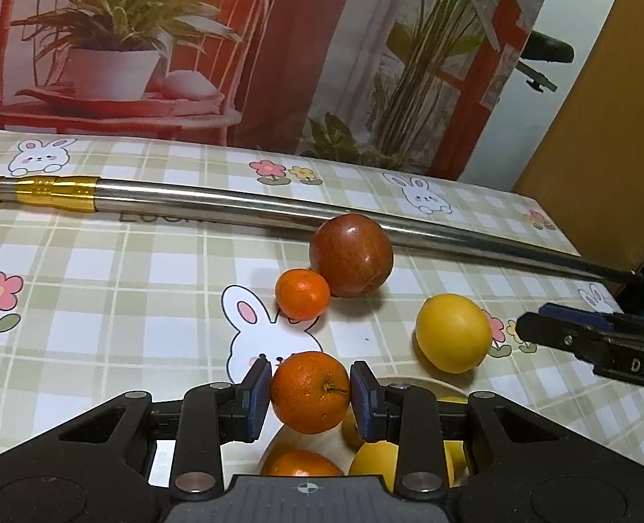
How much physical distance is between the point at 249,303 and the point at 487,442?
21.8cm

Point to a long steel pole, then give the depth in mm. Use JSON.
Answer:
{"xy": [264, 211], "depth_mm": 317}

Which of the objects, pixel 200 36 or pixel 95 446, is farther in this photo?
pixel 200 36

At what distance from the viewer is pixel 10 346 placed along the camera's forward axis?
17.7cm

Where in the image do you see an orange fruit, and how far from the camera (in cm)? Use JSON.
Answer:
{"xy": [300, 463], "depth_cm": 16.1}

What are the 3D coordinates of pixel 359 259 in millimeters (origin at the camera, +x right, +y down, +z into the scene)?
(27, -1, 270)

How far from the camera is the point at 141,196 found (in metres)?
0.284

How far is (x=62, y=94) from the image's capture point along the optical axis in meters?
0.444

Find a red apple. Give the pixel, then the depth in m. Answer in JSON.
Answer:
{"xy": [350, 256], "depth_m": 0.269}

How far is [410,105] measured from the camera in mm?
653

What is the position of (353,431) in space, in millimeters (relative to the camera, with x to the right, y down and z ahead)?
(19, 98, 206)

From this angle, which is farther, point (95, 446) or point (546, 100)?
point (546, 100)

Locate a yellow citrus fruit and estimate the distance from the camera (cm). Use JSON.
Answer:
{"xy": [453, 333], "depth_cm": 25.3}

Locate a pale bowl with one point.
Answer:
[434,384]

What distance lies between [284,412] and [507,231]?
1.496 feet

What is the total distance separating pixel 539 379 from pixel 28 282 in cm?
42.8

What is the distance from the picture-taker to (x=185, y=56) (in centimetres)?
48.4

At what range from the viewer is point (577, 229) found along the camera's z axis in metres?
0.601

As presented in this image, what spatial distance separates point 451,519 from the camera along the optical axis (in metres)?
0.048

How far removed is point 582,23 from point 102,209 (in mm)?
1359

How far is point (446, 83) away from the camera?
0.633m

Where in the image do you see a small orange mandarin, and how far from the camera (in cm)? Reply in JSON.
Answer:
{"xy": [308, 406], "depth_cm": 13.7}

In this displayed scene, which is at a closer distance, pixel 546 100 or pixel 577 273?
pixel 577 273
